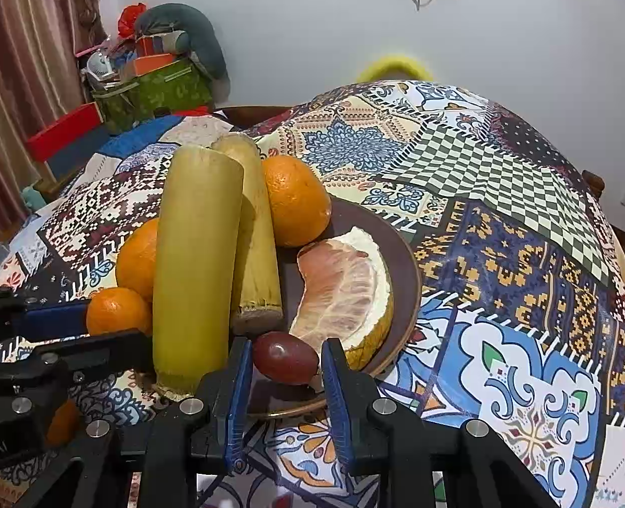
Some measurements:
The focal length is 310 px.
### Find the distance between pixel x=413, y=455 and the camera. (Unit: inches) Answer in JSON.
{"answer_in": 2.3}

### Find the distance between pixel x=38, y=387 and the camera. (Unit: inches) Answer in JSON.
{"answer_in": 2.4}

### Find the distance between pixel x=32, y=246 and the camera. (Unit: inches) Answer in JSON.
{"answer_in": 10.8}

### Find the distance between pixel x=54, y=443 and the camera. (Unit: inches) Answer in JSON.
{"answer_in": 4.0}

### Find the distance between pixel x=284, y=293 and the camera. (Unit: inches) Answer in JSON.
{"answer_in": 7.5}

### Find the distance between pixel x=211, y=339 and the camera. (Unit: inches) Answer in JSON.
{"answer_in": 4.8}

